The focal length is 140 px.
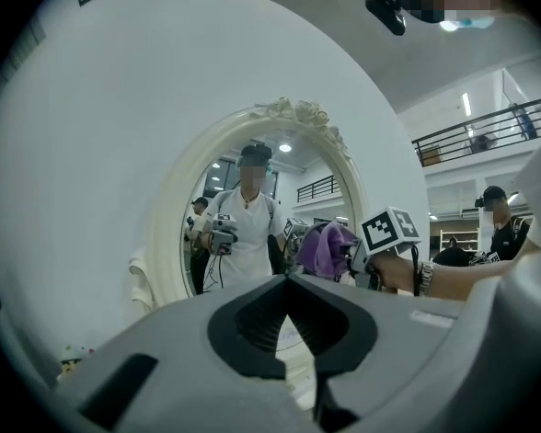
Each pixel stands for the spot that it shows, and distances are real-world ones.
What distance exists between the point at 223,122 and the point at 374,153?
0.559m

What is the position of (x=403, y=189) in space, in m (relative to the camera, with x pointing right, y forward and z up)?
(0.724, 0.562, 0.140)

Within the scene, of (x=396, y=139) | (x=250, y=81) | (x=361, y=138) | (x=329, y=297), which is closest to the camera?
(x=329, y=297)

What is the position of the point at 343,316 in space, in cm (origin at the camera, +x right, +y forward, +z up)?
(3.4, 5.4, -4.9)

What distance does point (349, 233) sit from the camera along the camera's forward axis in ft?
1.092

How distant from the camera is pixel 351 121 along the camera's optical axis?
40.4 centimetres

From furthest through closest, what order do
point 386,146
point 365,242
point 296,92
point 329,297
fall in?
point 386,146
point 296,92
point 365,242
point 329,297

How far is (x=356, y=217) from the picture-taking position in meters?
0.382

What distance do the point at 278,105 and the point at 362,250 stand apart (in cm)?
35.4

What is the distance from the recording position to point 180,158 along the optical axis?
8.29 inches

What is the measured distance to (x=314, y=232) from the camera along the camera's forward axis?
342 millimetres

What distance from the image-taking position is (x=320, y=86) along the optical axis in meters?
0.362

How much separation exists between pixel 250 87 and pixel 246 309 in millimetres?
413

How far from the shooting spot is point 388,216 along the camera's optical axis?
183 millimetres

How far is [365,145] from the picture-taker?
1.382 feet

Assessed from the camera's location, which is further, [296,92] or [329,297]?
[296,92]

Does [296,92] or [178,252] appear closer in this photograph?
[178,252]

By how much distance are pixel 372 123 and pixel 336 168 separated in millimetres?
429

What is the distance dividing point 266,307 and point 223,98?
0.365 metres

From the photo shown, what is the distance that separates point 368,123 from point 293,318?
755 mm

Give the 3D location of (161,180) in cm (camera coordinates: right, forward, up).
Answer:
(-18.7, 20.2, 5.9)

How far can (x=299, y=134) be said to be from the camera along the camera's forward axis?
327mm

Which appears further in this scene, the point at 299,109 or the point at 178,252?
the point at 299,109
